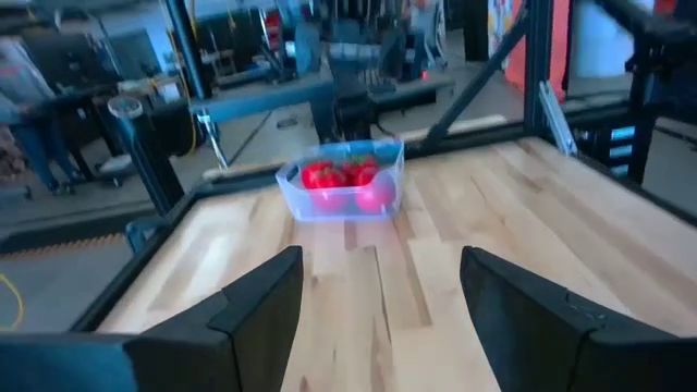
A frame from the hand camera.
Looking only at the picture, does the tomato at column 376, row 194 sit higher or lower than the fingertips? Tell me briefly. The tomato at column 376, row 194 is higher in the picture.
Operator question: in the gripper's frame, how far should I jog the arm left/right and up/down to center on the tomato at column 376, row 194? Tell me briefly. Shift 2.5 centimeters right and 11.7 centimeters down.
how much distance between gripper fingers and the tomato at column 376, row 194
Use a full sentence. The tomato at column 376, row 194 is located 41.9 centimeters from the end effector's fingertips.
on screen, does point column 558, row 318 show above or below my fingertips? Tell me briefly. Point column 558, row 318 appears below the fingertips in the image.
